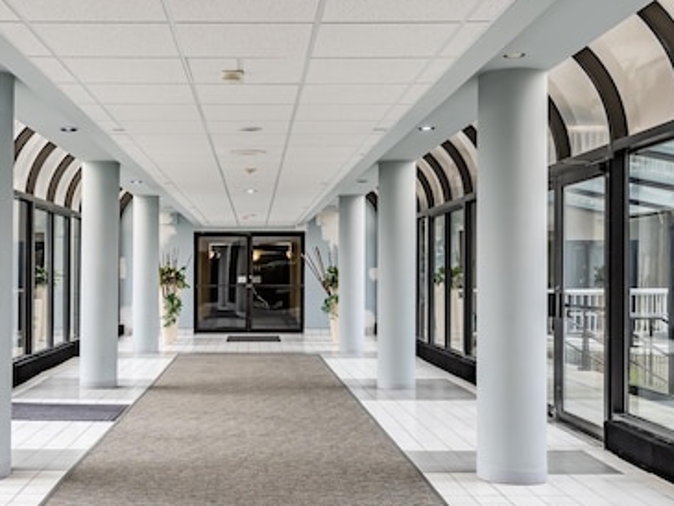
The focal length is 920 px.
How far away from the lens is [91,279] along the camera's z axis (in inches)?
443

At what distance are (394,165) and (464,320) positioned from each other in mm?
2978

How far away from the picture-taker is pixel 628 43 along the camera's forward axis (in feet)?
24.3

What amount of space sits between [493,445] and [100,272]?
634cm

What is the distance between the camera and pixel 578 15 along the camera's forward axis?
5.33 meters

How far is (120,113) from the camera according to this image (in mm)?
7349

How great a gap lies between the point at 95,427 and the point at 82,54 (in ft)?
13.7

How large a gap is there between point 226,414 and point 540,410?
3808mm

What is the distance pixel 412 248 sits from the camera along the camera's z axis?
12.0 meters

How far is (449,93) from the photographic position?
22.8 feet

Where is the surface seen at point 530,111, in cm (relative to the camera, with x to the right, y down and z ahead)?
(135, -99, 667)

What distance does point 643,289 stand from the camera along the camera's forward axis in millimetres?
7773

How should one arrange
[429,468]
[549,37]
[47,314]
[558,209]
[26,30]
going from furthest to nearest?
[47,314], [558,209], [429,468], [549,37], [26,30]

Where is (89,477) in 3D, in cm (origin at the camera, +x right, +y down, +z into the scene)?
(-174, 158, 627)

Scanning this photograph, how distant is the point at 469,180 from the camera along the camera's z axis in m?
13.0

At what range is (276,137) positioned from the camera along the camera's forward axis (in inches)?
345

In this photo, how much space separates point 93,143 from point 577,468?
5.81 m

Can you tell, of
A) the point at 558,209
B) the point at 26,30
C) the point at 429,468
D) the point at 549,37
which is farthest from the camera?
the point at 558,209

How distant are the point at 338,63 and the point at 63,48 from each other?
1652mm

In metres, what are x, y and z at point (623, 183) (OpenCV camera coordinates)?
(2.39, -0.57, 8.02)

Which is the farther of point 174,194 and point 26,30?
point 174,194

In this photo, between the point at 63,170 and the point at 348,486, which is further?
the point at 63,170

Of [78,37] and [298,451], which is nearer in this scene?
[78,37]
